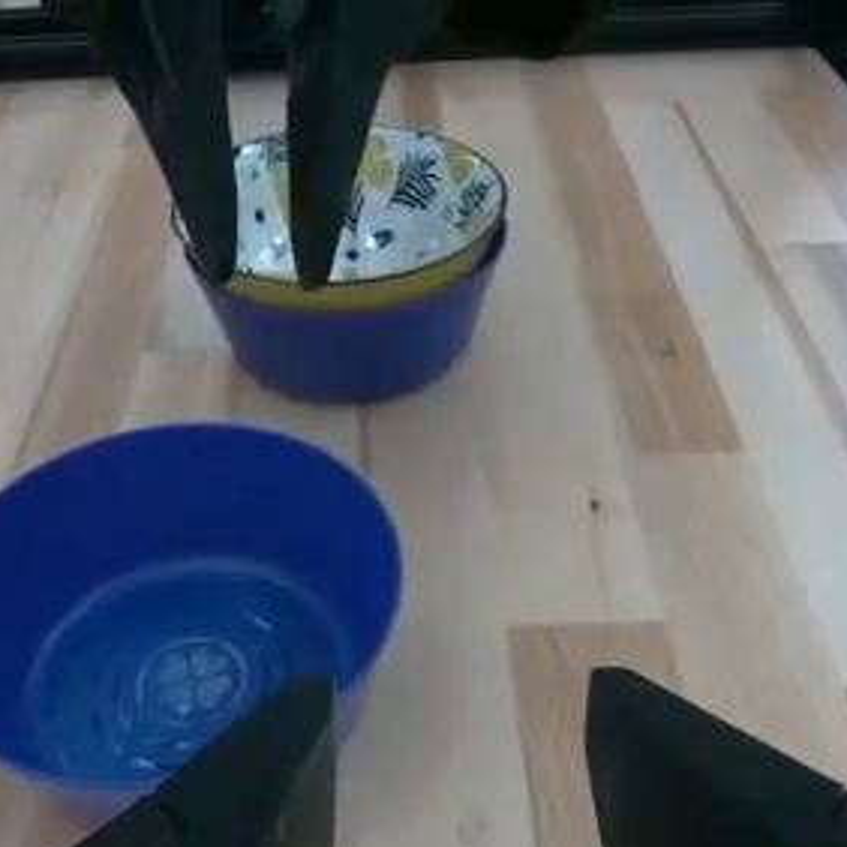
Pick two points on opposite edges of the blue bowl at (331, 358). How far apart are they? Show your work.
True size: about 9.4 cm
Edges: (225, 335), (482, 308)
Size in pixels = sqrt((482 - 225)^2 + (335 - 308)^2) = 258 px
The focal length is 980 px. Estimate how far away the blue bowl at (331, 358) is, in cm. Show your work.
Depth = focal length * true size / size in pixels = 980 * 9.4 / 258 = 35.7 cm
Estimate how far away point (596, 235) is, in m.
0.442
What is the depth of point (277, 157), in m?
0.390
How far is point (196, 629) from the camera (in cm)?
28.2
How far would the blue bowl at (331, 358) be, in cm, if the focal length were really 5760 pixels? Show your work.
Depth = focal length * true size / size in pixels = 5760 * 9.4 / 258 = 209.9 cm
